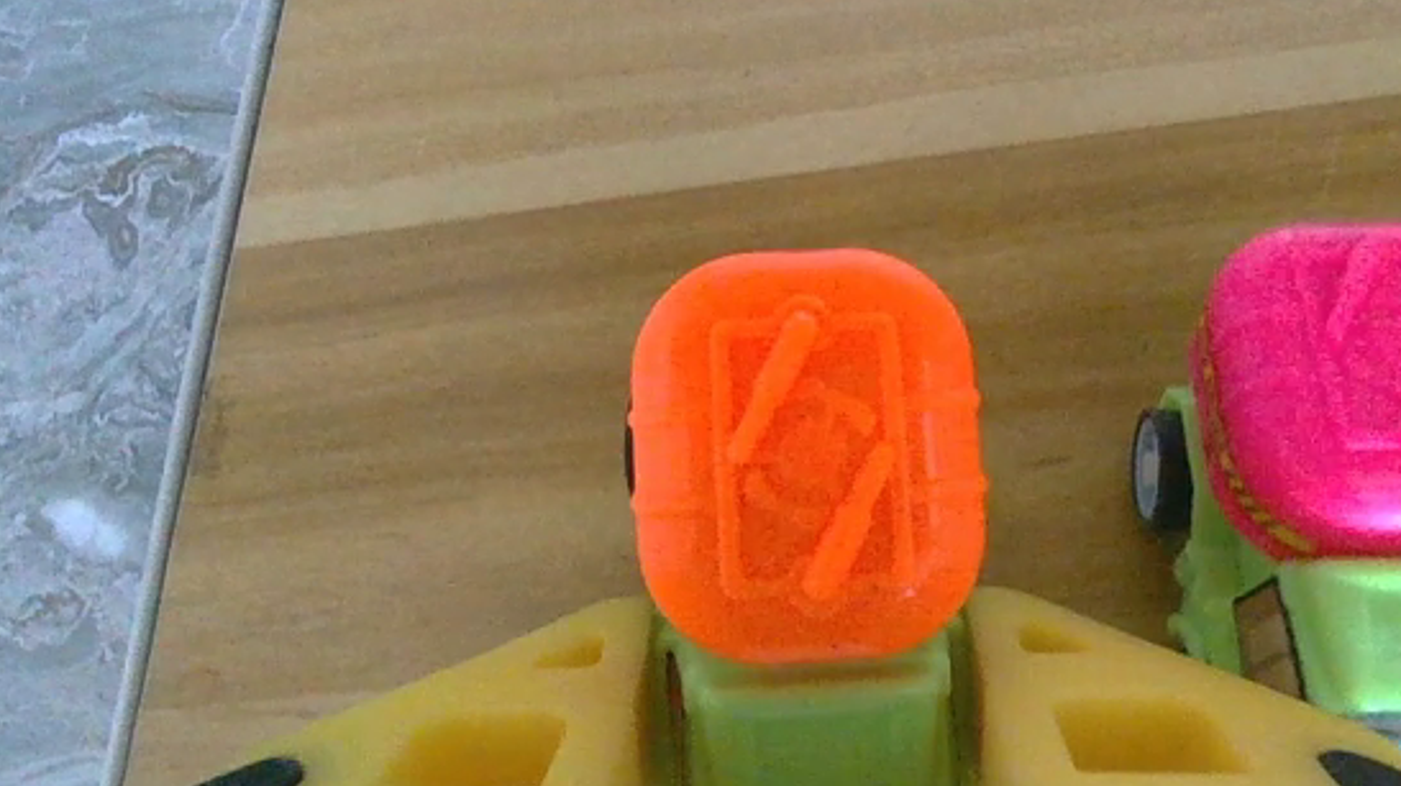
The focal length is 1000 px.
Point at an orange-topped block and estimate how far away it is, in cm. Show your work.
Position in the image: (802, 421)
Opposite edges: (800, 251), (815, 658)
Size in pixels = sqrt((815 - 800)^2 + (658 - 251)^2) = 407 px
True size: about 3.0 cm
Depth = focal length * true size / size in pixels = 1000 * 3.0 / 407 = 7.4 cm
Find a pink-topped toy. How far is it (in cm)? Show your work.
Position in the image: (1371, 377)
Opposite edges: (1374, 227), (1380, 555)
Size in pixels = sqrt((1380 - 1374)^2 + (555 - 227)^2) = 328 px
True size: about 2.8 cm
Depth = focal length * true size / size in pixels = 1000 * 2.8 / 328 = 8.5 cm
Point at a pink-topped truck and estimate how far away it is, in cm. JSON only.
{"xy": [1361, 433], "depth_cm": 7.7}
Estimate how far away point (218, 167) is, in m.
0.357
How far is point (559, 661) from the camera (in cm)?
8.0
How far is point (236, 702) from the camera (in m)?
0.113
